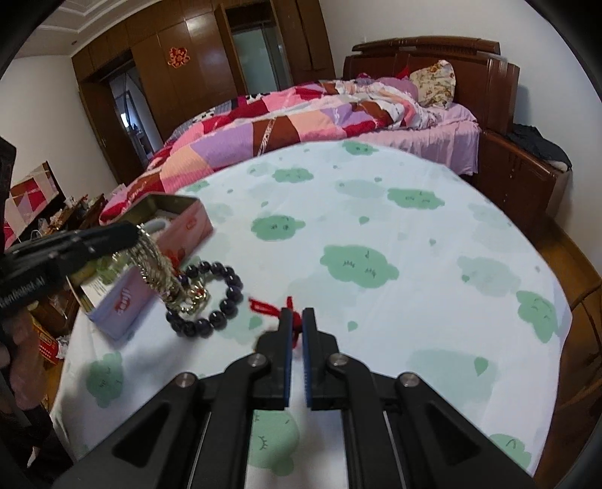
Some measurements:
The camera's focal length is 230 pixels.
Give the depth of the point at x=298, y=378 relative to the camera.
About 13.6 centimeters
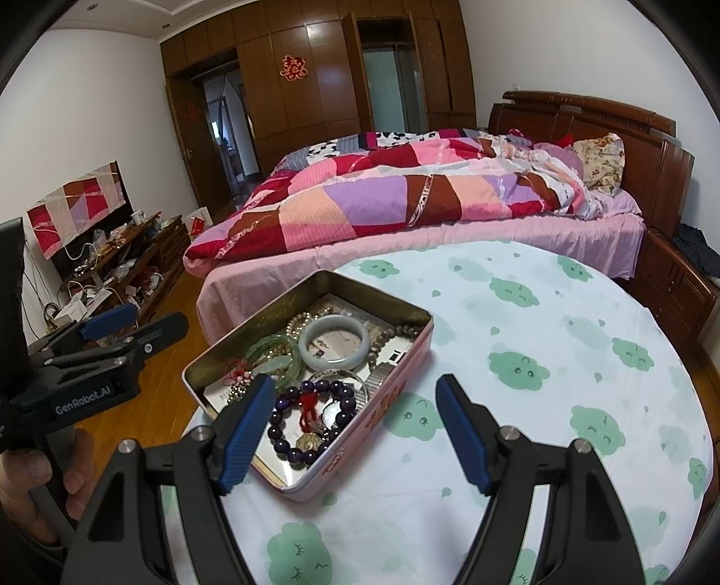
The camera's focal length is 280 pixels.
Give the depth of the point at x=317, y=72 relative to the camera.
About 220.4 centimeters
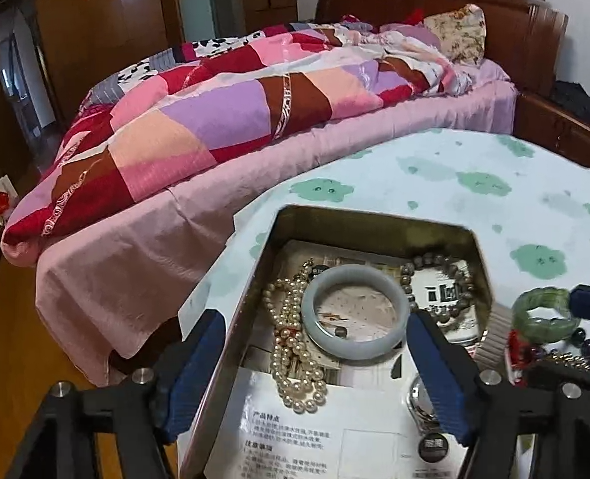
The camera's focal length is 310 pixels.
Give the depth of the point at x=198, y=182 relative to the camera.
About 65.7 centimeters
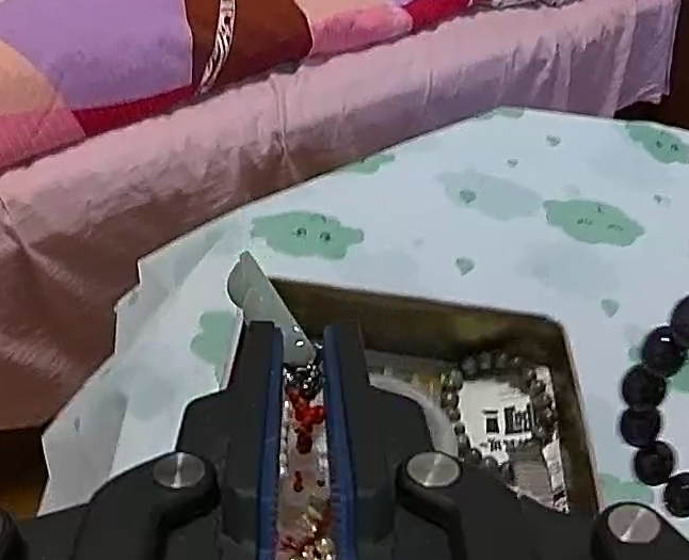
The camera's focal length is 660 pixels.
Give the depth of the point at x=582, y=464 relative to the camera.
About 25.0 centimeters
